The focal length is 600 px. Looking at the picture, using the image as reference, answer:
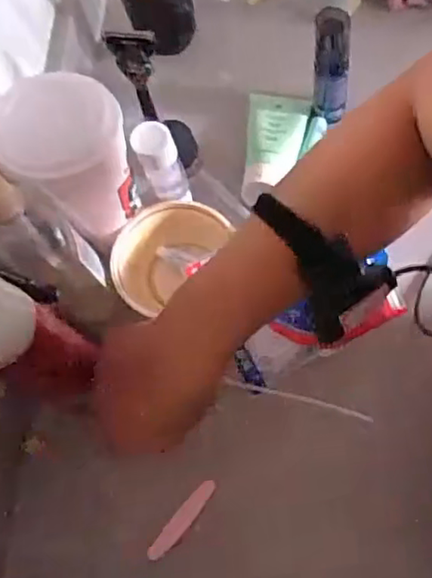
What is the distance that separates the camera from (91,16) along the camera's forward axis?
764 millimetres

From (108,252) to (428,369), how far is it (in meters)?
0.324

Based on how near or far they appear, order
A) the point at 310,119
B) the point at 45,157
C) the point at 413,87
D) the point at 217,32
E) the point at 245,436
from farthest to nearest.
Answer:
the point at 217,32, the point at 310,119, the point at 245,436, the point at 45,157, the point at 413,87

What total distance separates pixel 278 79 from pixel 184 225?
26.7cm

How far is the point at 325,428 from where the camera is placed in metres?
0.558

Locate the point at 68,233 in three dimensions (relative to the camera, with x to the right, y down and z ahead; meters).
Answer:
(-0.111, -0.041, 0.506)

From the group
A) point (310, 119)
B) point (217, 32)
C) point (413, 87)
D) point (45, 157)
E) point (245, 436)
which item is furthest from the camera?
point (217, 32)

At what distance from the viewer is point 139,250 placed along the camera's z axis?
593 millimetres

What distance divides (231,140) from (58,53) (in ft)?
0.599

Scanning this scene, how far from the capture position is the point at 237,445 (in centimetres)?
55.1

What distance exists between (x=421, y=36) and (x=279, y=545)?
1.887ft

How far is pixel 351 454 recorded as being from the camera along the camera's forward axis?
54.9 centimetres

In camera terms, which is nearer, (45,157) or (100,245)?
(45,157)

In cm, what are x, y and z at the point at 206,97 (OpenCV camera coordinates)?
(-0.4, -20.0, 67.1)

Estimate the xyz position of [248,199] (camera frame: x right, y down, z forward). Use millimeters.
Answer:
(36, -87, 611)

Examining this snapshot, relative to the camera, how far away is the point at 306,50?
2.370 ft

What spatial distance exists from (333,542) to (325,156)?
34.6 centimetres

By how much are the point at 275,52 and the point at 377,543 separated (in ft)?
1.820

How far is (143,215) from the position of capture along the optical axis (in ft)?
1.906

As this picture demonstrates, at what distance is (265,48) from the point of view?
0.722m

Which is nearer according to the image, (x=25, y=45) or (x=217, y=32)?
(x=25, y=45)

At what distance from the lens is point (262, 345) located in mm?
575

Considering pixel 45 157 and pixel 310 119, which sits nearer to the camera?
pixel 45 157
